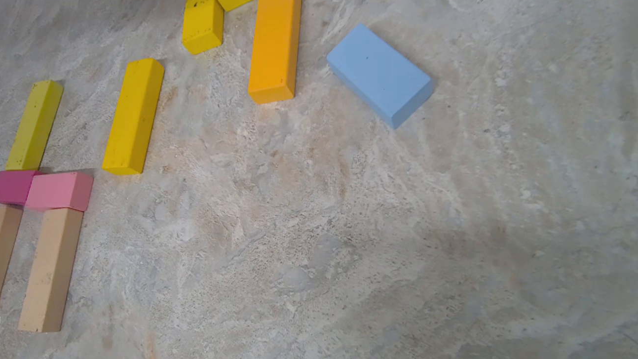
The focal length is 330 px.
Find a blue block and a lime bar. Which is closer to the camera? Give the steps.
Blue block: at (379, 72), depth ≈ 19.1 cm
Lime bar: at (36, 124), depth ≈ 32.3 cm
Depths: 19.1 < 32.3
Answer: blue block
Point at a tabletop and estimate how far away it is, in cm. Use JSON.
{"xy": [507, 245], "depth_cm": 15.9}
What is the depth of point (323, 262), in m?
0.192
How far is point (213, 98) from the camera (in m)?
0.258
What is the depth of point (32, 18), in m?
0.413
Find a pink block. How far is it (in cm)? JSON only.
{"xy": [61, 190], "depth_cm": 28.0}
